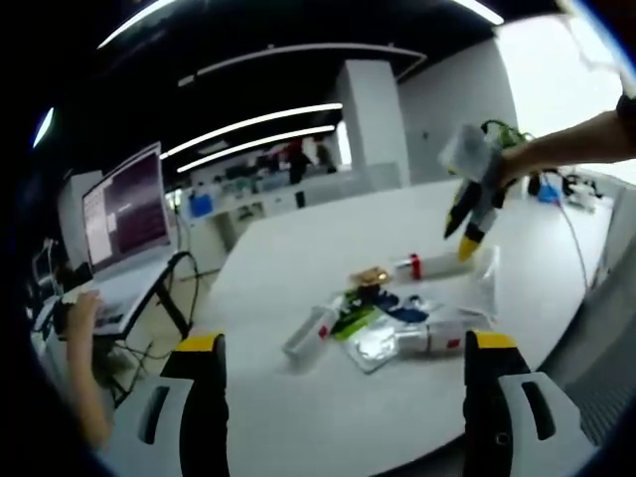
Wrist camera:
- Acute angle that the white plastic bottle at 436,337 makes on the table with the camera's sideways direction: 19°
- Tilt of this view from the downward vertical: 71°
